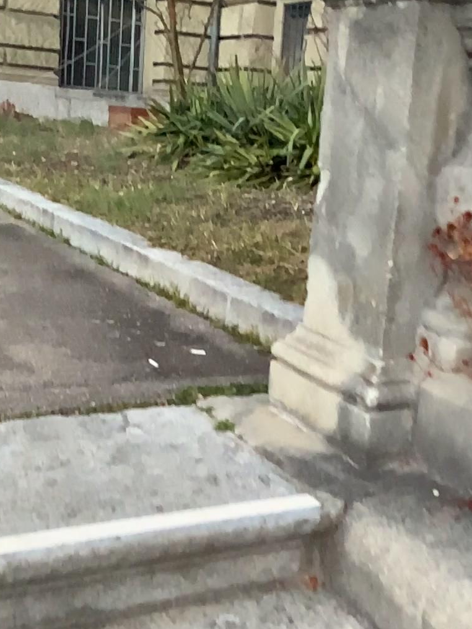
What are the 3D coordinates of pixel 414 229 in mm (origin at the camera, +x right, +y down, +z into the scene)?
(359, -170, 1951)

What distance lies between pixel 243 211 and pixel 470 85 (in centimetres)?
258

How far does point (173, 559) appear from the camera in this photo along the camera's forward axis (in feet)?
5.52

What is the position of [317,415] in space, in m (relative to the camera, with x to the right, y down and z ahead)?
(0.17, 0.22, 2.11)

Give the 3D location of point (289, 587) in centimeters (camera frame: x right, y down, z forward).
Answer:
(10, 49, 178)

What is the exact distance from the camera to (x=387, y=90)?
1.94 meters

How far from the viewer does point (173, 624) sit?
1626 mm

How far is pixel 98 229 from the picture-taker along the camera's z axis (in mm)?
4337

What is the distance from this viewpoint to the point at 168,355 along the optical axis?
267cm

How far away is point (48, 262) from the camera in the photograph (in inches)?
155

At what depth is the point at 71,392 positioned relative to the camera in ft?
7.60

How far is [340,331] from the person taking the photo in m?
2.07

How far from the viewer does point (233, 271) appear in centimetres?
346
